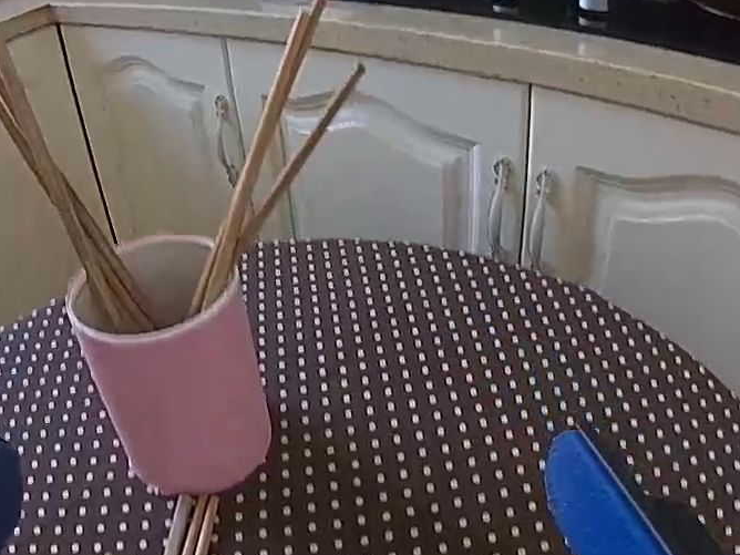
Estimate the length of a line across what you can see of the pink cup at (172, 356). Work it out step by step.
True span ≈ 13.5 cm
Endpoints: (134, 241), (218, 492)
Span in pixels = √((218 - 134)² + (492 - 241)²) = 265 px
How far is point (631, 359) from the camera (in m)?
0.371
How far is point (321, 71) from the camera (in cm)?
76.7
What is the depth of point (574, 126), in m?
0.594
